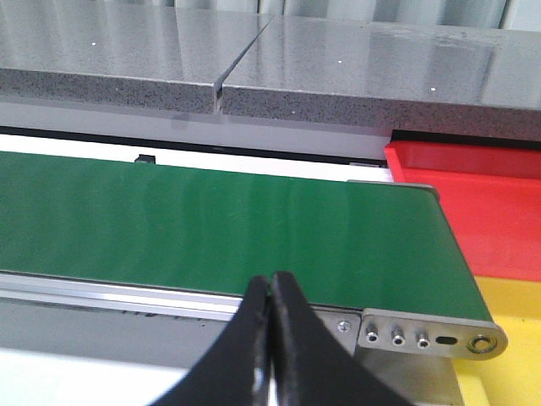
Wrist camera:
- After going 5 centimeters forward, am I still short of the yellow tray at [505, 380]?
- Yes
- Does the end effector need a leftward or rightward shift to align with the yellow tray at [505, 380]?
- Right
